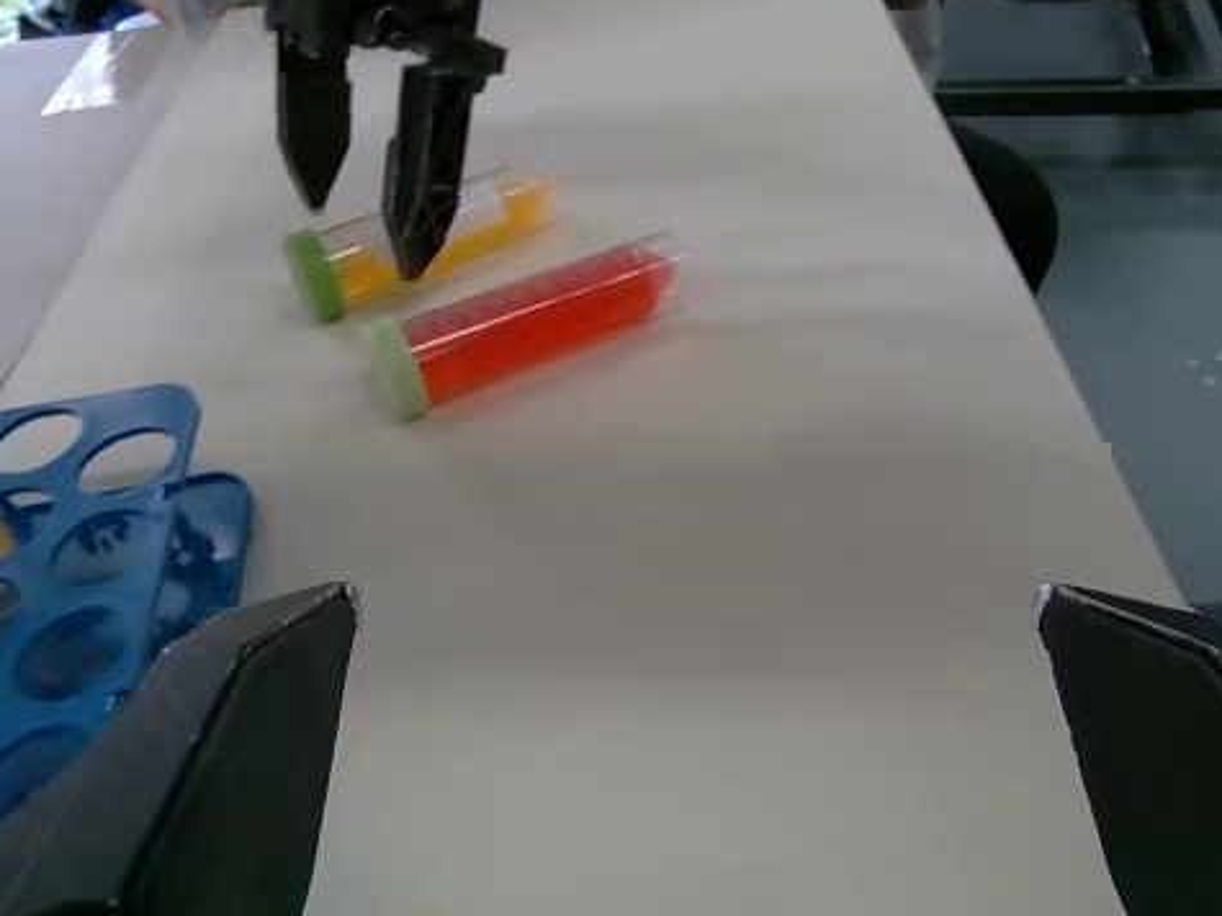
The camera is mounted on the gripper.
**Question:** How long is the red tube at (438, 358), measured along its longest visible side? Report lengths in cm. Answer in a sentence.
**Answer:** It measures roughly 11.0 cm.

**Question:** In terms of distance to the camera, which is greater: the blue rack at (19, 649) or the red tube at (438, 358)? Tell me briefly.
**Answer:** Probably the red tube.

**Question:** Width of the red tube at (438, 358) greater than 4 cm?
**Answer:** No

